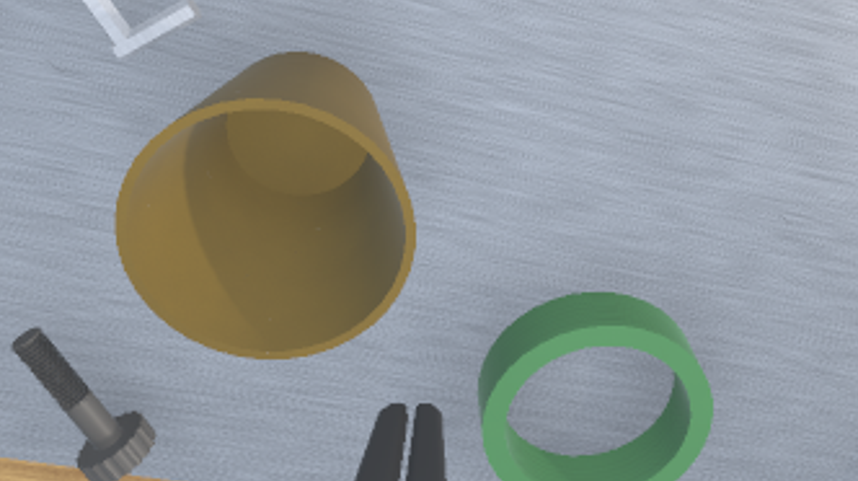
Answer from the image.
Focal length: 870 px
Is the cup less than 40 centimetres away from the gripper tips or not? Return a boolean. Answer: true
Determine whether the roll of tape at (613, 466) is positioned to the right of the gripper in the frame. Return a boolean. Answer: true
Does the bolt sit on the left-hand side of the gripper in this picture? Return a boolean. Answer: true
